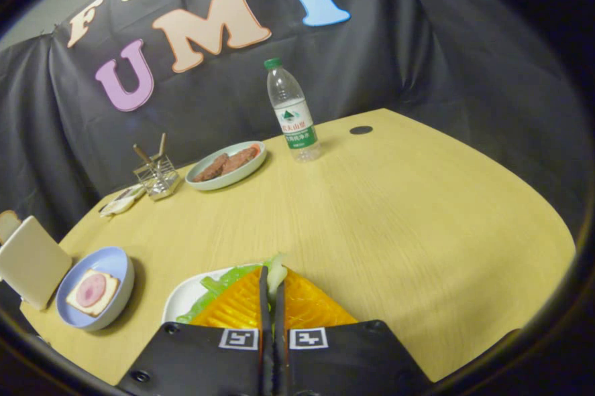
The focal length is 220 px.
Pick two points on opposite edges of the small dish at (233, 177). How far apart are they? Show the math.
True size ≈ 21.7 cm
Edges: (188, 183), (266, 149)
Apparent size = √((266 - 188)² + (183 - 149)²) = 85 px
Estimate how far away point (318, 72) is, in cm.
64.5
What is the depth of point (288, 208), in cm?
32.7
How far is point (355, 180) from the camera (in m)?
0.33
